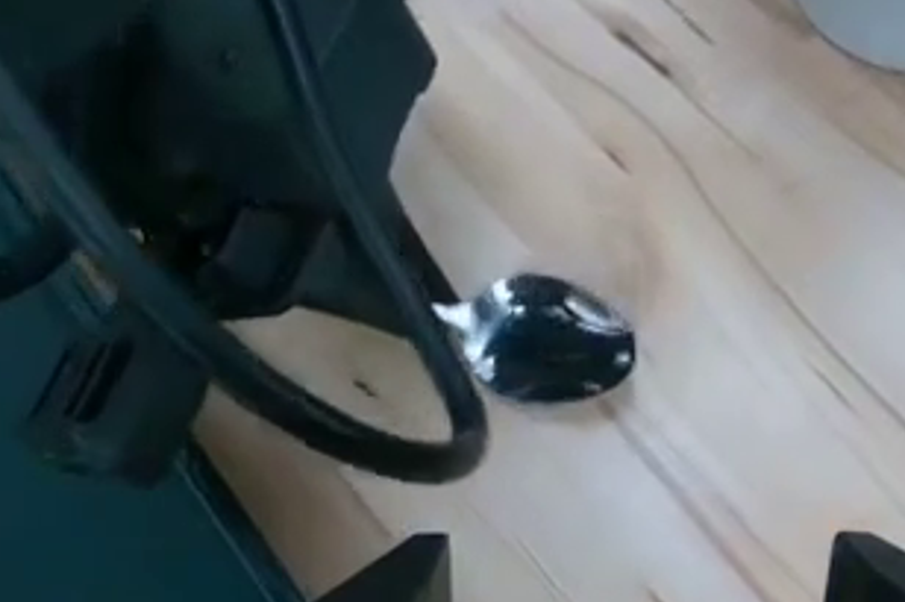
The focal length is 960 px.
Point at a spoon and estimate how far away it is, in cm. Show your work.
Pixel: (545, 336)
Endpoints: (533, 274), (533, 400)
Span in pixels = 400 − 274 = 126 px
True span ≈ 4.4 cm
Distance from the camera = focal length × true span ÷ span in pixels = 960 × 4.4 ÷ 126 = 33.5 cm
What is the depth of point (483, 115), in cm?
34.5
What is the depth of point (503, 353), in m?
0.311
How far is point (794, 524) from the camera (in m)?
0.299
